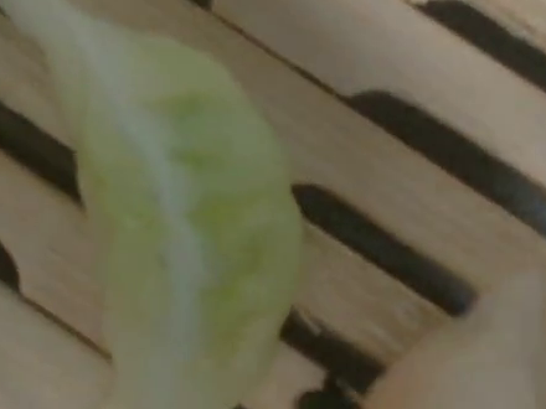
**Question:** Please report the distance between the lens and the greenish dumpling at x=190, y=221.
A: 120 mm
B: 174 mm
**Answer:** A

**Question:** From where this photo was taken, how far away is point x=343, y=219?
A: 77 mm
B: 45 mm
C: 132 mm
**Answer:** C

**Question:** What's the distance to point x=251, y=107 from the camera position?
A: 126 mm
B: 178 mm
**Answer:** A

